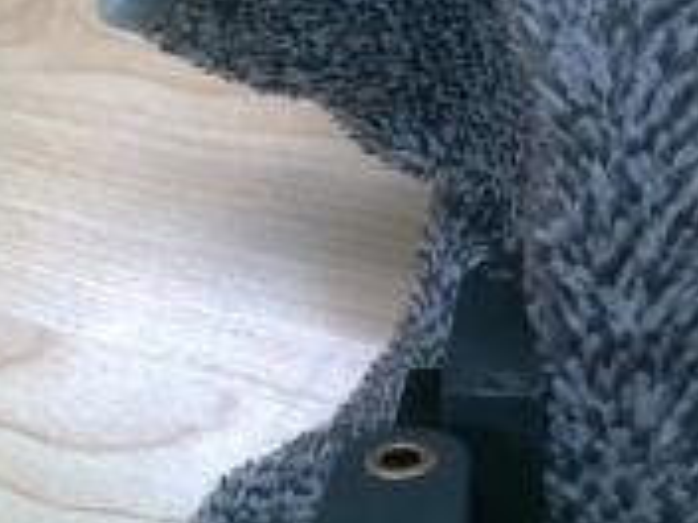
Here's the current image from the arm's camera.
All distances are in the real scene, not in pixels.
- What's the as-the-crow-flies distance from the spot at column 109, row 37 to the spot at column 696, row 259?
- 5.4 inches.
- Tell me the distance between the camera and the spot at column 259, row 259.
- 5.7 inches.
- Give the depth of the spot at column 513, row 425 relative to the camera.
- 2.8 inches.
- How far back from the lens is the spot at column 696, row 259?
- 2.7 inches.
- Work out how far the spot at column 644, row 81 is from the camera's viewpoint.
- 2.7 inches.
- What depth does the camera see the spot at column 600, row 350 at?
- 2.8 inches.
